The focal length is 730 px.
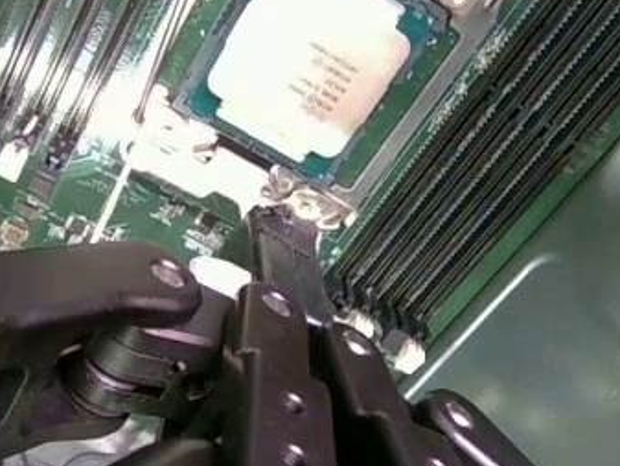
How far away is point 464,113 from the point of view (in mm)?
214

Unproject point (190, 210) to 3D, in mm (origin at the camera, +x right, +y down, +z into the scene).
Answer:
(-37, -7, 223)

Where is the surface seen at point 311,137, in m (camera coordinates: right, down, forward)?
(0.000, -0.026, 0.207)

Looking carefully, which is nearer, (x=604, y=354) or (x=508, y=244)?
(x=604, y=354)

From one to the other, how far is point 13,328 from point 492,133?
6.45 inches

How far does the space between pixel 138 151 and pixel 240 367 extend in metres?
0.117

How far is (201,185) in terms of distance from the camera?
0.675 ft

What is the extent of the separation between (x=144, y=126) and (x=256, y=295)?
0.097m

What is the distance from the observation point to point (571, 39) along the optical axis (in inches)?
8.19

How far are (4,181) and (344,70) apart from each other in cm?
10.5

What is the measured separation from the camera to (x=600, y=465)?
175mm

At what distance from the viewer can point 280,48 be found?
194 millimetres

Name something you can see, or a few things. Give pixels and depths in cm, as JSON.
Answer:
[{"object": "cpu", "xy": [324, 59], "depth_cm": 19.7}]

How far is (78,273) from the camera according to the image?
101 millimetres

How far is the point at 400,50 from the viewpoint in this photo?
198 mm

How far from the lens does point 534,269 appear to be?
0.232 meters

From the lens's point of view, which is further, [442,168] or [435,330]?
[435,330]

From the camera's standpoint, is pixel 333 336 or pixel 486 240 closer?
pixel 333 336
